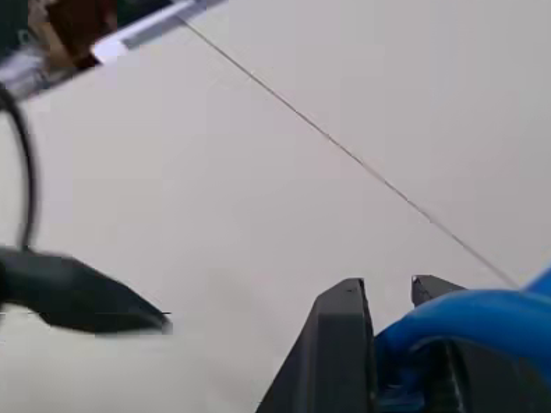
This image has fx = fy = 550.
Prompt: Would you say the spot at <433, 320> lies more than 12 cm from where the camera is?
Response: No

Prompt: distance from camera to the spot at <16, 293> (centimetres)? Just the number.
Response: 20.4

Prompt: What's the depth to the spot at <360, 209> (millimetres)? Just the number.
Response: 402

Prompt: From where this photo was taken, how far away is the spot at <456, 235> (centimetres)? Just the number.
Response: 35.2

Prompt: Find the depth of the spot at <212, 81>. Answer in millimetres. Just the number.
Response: 633

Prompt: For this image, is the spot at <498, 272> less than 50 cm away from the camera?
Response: Yes

